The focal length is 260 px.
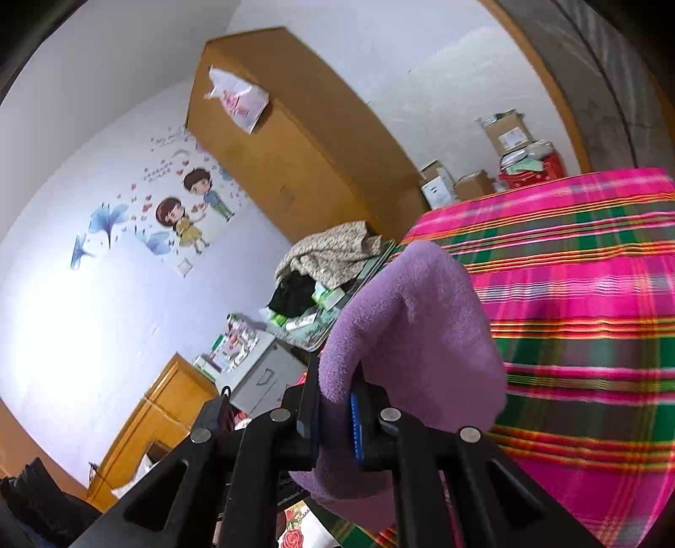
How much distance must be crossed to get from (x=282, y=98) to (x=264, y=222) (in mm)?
937

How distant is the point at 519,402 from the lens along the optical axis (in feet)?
0.683

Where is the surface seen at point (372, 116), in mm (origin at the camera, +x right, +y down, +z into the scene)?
(218, -1038, 1222)

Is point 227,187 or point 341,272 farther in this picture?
point 227,187

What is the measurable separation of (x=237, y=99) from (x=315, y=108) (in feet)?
1.233

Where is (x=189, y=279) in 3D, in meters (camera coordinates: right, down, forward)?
(-0.903, -0.099, 1.429)

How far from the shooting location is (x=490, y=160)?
1.052m

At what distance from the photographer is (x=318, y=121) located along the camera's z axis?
3.320 ft

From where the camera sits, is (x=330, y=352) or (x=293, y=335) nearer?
(x=330, y=352)

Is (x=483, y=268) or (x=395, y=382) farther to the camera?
(x=483, y=268)

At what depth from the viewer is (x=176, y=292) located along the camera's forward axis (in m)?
1.377

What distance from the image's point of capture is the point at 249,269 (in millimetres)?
1655

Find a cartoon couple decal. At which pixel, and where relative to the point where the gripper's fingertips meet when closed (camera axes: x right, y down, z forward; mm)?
(190, 210), offset (-942, -588, 1304)

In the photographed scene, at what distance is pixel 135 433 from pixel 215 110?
1.905m

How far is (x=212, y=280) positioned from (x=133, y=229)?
2.106ft

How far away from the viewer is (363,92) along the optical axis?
115.5 centimetres

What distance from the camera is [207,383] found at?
1.274 metres

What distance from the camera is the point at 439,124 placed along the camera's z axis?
3.568 ft
